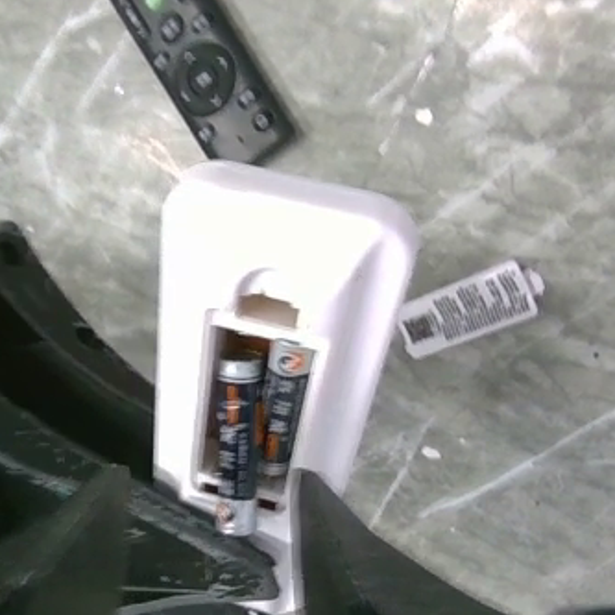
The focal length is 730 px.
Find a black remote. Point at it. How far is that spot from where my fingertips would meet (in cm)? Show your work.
Where the fingertips would meet: pixel (207, 483), depth: about 14.9 cm
Black remote: pixel (165, 0), depth: about 30.1 cm
Forward = object depth - fingertip depth = 30.1 - 14.9 = 15.2 cm
Right of the fingertips: about -2.3 cm
Down from the fingertips: about -18.2 cm
Straight-line distance = sqrt(forward^2 + right^2 + down^2) = sqrt(15.2^2 + (-2.3)^2 + (-18.2)^2) = 23.8 cm
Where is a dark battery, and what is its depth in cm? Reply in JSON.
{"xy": [287, 377], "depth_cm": 15.2}
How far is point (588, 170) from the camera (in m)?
0.266
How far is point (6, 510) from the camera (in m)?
0.199
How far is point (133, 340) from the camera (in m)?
0.378
